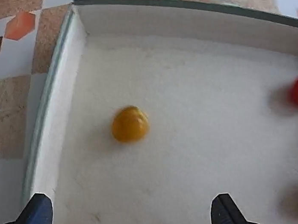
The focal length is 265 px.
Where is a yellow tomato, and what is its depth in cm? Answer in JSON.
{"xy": [129, 125], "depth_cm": 14.6}
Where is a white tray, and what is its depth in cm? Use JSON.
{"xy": [82, 24], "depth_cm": 17.2}
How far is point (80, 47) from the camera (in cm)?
17.9
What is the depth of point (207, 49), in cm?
17.2
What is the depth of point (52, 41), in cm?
19.2
